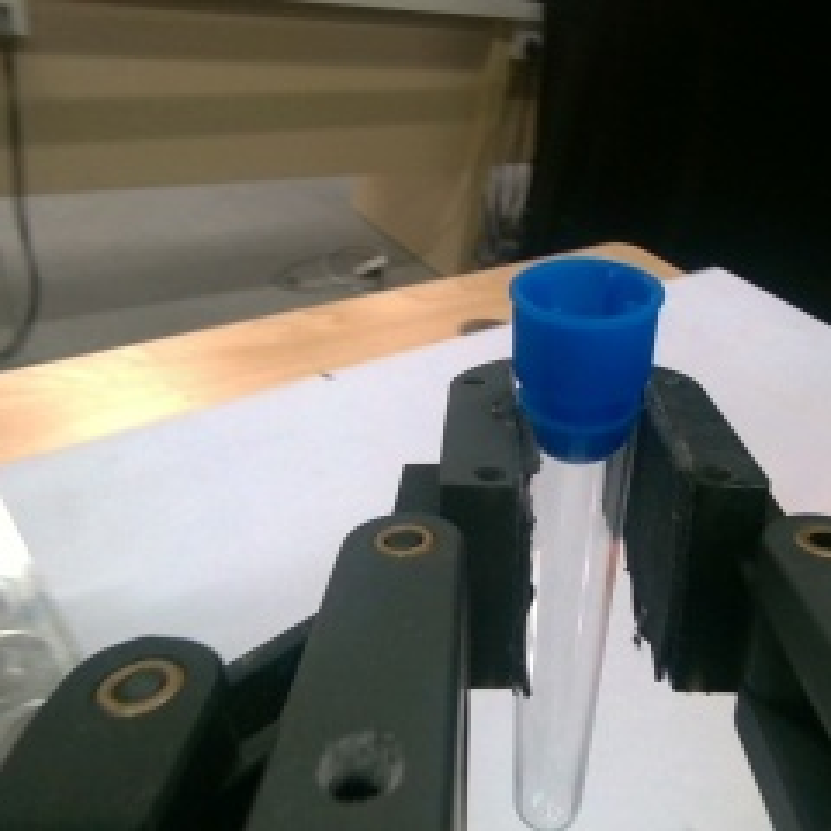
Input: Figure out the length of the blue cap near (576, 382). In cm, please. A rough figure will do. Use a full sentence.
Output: The actual length of the blue cap near (576, 382) is close to 3 cm.
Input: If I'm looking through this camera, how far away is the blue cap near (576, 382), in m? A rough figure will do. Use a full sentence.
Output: The depth of the blue cap near (576, 382) is 0.09 m.
